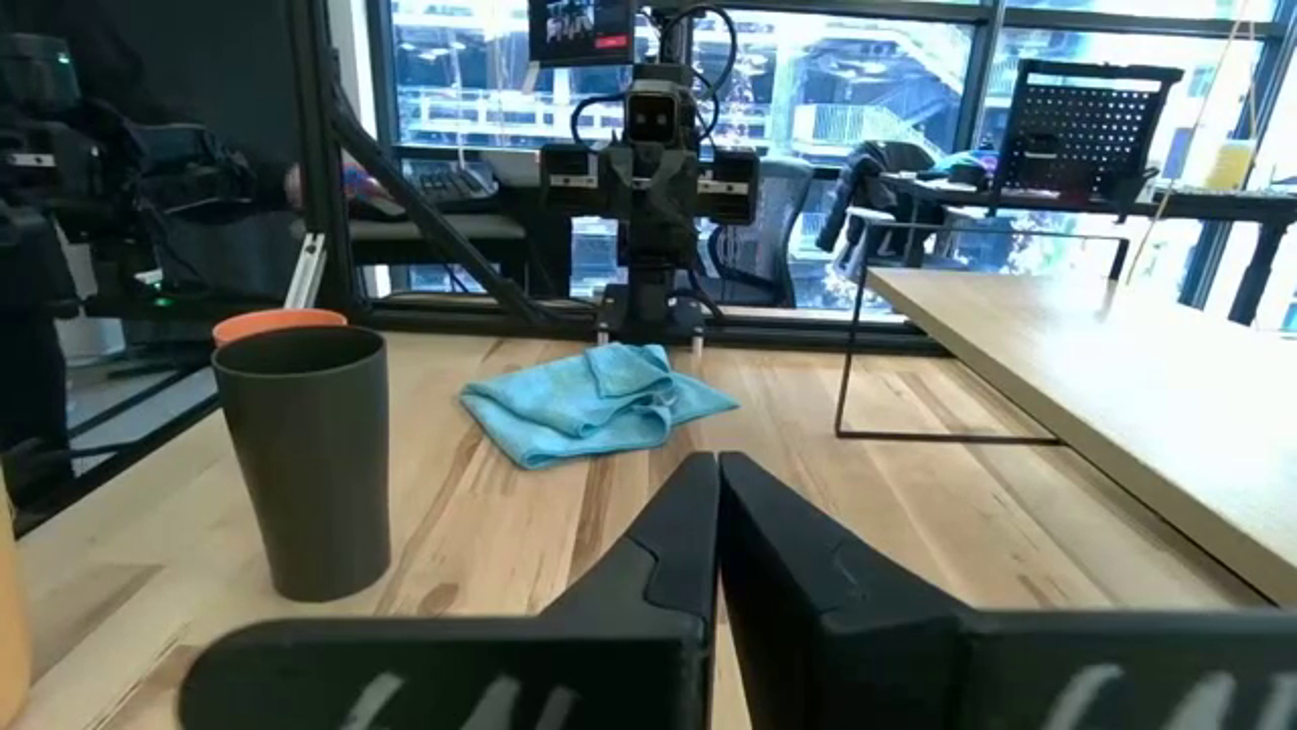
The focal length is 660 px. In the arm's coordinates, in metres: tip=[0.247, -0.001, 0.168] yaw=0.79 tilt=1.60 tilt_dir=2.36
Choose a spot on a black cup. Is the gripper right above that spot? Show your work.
Black cup: pixel (307, 457)
Spot straight below the gripper: below the picture
Offset right in the picture ≈ -0.172 m
Offset up in the picture ≈ 0.182 m
Picture right, in the arm's axes = (cos(yaw), sin(yaw)) = (cos(0.79), sin(0.79)) = (0.704, 0.710)
Picture up, in the arm's axes = (-sin(yaw), cos(yaw)) = (-0.710, 0.704)
Move = offset right * picture right + offset up * picture up = -0.172 * (0.704, 0.710) + 0.182 * (-0.710, 0.704) = (-0.250, 0.006) m
Goal = tip + move = (0.247, -0.001) + (-0.250, 0.006) = (-0.003, 0.005) m
Length of the move = sqrt((-0.250)^2 + 0.006^2) = 0.250 m
Lined up (within 0.02 m)? 0.250 >= 0.02, so no
